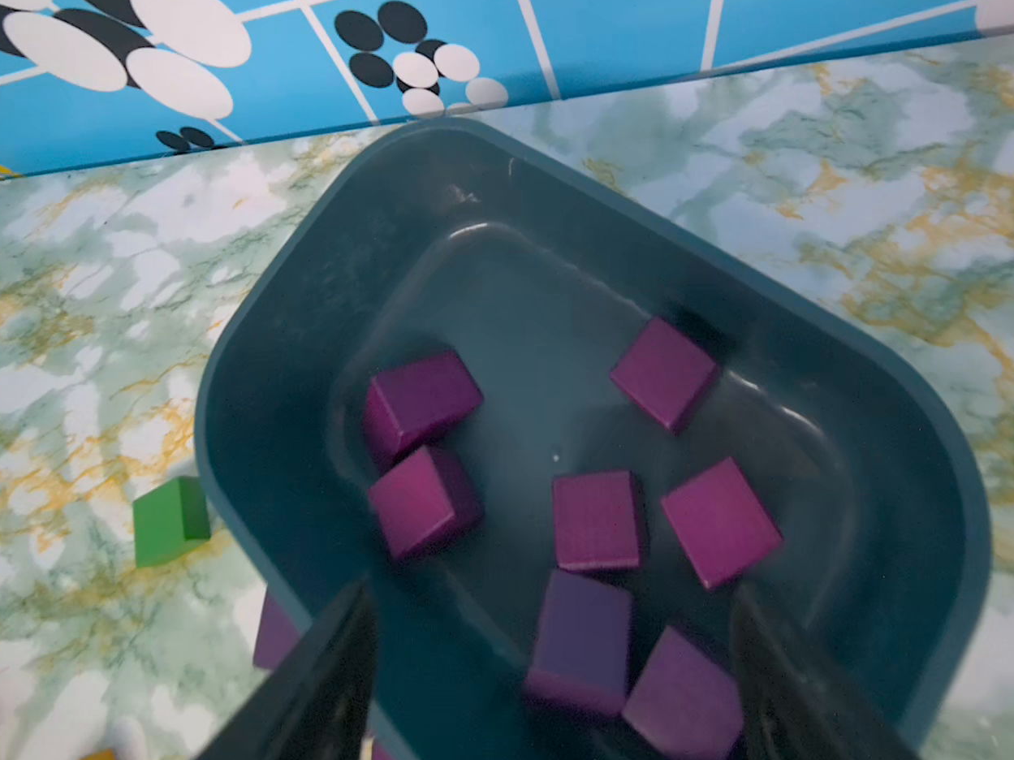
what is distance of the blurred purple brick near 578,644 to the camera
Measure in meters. About 0.177 meters.
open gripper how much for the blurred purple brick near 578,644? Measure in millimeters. Close to 30 millimeters.
